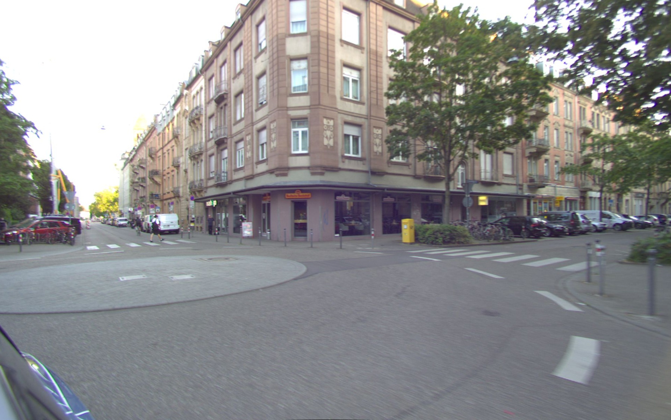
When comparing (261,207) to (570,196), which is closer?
(261,207)

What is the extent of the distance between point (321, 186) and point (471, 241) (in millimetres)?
8682

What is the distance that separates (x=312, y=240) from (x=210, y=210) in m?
15.1

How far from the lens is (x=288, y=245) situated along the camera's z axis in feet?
62.0

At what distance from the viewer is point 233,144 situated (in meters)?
27.1

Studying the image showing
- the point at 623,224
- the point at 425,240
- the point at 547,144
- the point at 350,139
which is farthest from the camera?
the point at 547,144

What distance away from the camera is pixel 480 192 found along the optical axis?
2749 cm

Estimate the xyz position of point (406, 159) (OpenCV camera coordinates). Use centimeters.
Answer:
(546, -345, 2484)

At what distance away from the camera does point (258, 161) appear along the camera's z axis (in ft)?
77.4

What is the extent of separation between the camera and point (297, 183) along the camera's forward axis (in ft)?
67.3

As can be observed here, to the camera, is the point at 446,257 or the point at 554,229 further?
the point at 554,229

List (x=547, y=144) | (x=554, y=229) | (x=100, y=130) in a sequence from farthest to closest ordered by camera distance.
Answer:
1. (x=547, y=144)
2. (x=100, y=130)
3. (x=554, y=229)

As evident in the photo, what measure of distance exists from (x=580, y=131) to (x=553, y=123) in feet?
20.6

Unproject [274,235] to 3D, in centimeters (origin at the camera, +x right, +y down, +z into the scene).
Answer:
(-335, 156, 2100)

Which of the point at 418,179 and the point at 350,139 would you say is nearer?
the point at 350,139

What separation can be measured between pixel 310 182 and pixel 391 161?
525cm

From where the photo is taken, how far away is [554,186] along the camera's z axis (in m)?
37.4

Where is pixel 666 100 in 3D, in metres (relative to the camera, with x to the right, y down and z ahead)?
(11.09, -3.46, 11.52)

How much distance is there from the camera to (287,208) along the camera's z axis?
20.5m

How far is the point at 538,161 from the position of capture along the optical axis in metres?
35.5

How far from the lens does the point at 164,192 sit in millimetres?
50995

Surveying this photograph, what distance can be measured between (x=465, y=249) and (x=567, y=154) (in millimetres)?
32143

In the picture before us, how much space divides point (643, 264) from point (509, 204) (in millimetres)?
23536
